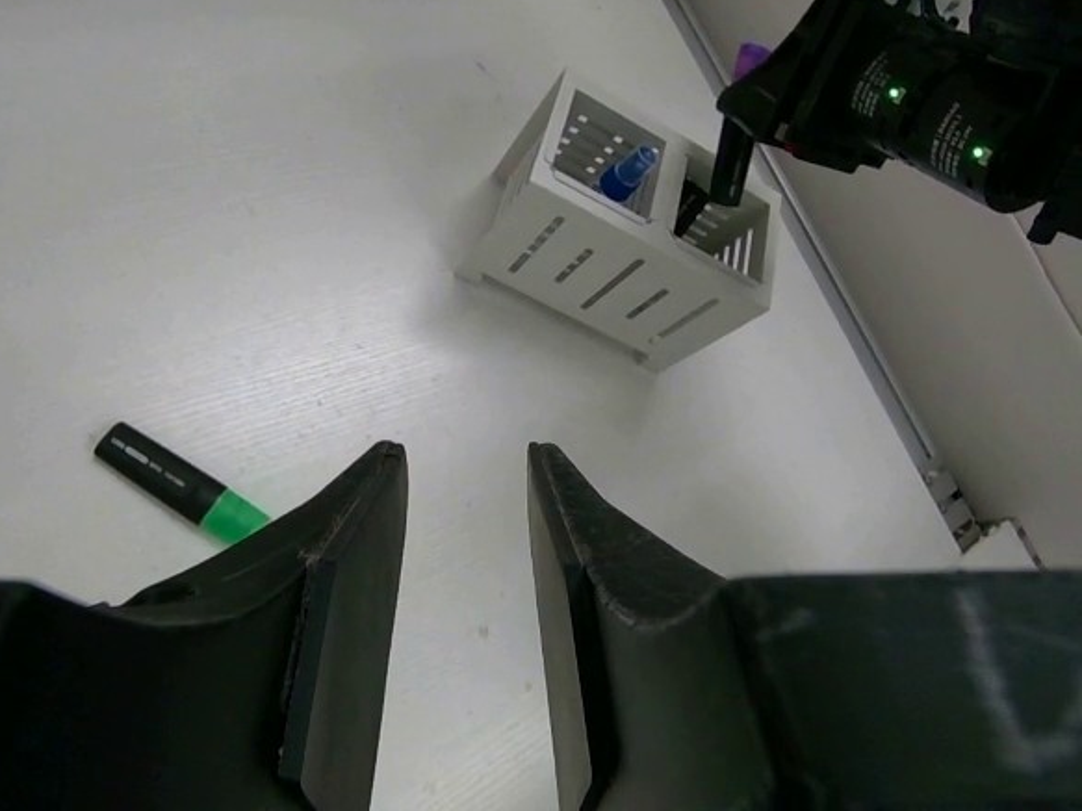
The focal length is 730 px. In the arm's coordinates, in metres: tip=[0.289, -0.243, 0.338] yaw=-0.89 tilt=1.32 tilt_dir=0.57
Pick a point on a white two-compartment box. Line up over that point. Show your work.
White two-compartment box: at (605, 262)
Going straight down, the gripper lands at: (266, 605)
Offset right in the picture ~ 0.185 m
Offset up in the picture ~ 0.221 m
Picture right, in the arm's axes = (cos(yaw), sin(yaw)) = (cos(-0.89), sin(-0.89)) = (0.629, -0.777)
Picture up, in the arm's axes = (-sin(yaw), cos(yaw)) = (0.777, 0.629)
Move = offset right * picture right + offset up * picture up = 0.185 * (0.629, -0.777) + 0.221 * (0.777, 0.629) = (0.288, -0.005) m
Target = tip + move = (0.289, -0.243) + (0.288, -0.005) = (0.577, -0.248) m
Distance to move = sqrt(0.288**2 + (-0.005)**2) = 0.288 m
Lined up before the move (within 0.02 m)? 0.288 >= 0.02, so no
